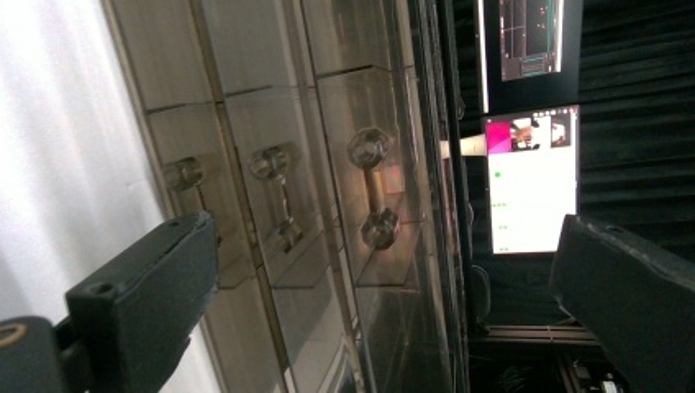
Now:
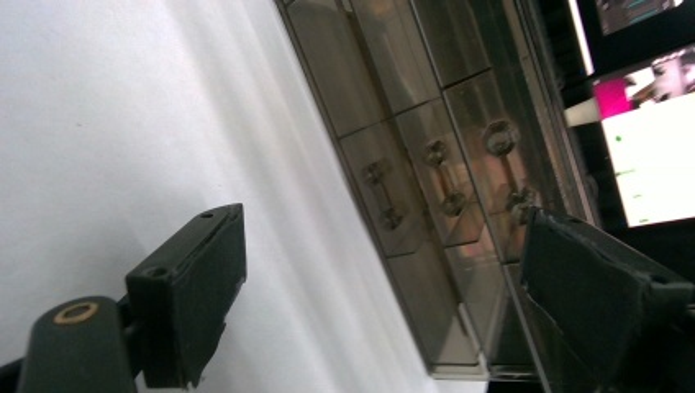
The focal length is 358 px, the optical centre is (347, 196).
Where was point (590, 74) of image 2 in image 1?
[486, 112]
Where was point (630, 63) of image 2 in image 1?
[516, 110]
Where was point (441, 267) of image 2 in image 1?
[266, 314]
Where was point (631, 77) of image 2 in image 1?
[516, 123]
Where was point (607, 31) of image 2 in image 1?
[504, 78]
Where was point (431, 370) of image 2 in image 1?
out of view
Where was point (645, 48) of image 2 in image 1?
[529, 101]
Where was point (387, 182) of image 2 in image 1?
[207, 190]
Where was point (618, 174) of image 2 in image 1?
[493, 205]
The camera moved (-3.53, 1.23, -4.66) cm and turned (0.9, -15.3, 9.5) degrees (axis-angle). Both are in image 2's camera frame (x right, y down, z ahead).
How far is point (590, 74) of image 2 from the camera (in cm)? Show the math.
In image 1: (486, 112)
Lens distortion: small
Corrected for the turn = (486, 112) rotated by (-0.9, 15.3, -9.5) degrees = (591, 72)
Disparity in y = 72 - 74 = -2 px, too small to triangulate
Depth ≈ 114.2 cm
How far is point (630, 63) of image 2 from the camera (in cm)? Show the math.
In image 1: (516, 110)
Lens distortion: small
Corrected for the turn = (516, 110) rotated by (-0.9, 15.3, -9.5) degrees = (631, 61)
Disparity in y = 61 - 63 = -2 px, too small to triangulate
Depth ≈ 112.6 cm
